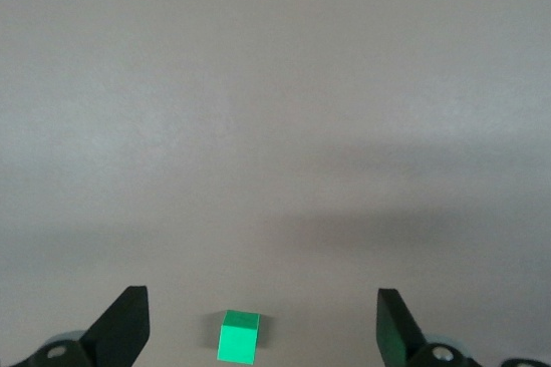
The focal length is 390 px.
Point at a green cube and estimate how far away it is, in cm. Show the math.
Position in the image: (239, 331)
Edge pixels: (235, 362), (242, 312)
Span in the image = √((242 - 235)² + (362 - 312)²) = 50 px
Physical span ≈ 4.6 cm
Distance = focal length · physical span / span in the image = 390 · 4.6 / 50 = 35.9 cm
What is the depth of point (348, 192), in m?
0.394
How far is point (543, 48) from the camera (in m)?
0.401
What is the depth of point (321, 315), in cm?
39.9
